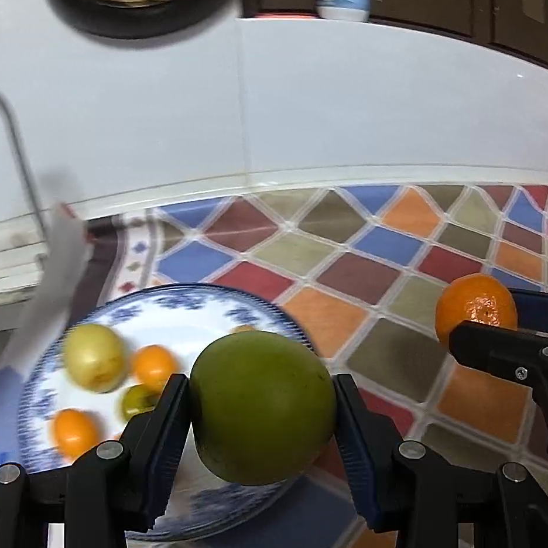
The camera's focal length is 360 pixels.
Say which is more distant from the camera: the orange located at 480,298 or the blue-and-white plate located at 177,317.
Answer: The blue-and-white plate.
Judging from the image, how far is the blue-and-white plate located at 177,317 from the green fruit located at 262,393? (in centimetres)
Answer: ~21.2 centimetres.
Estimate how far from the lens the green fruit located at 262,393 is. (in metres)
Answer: ~0.096 metres.
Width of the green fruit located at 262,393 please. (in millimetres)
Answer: ~43 millimetres.
